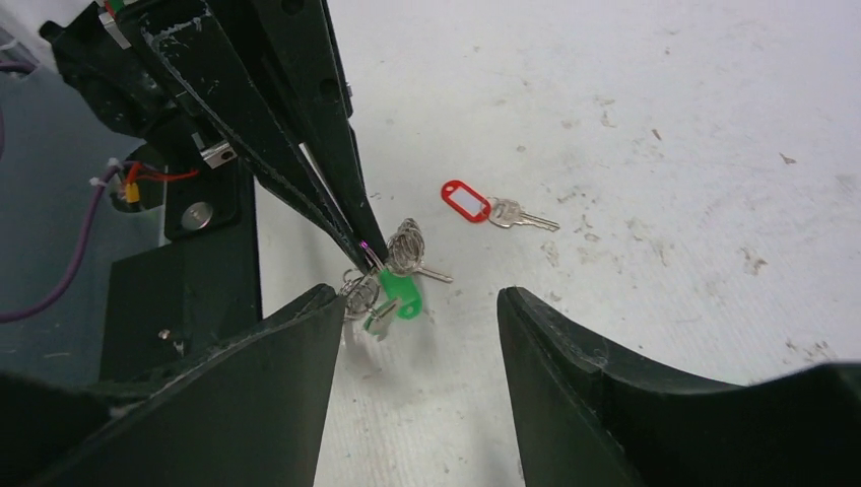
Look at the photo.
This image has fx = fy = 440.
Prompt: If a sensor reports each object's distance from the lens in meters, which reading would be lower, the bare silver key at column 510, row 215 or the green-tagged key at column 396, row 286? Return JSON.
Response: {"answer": "the green-tagged key"}

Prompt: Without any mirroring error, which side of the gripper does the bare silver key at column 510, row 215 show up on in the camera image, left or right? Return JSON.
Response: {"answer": "right"}

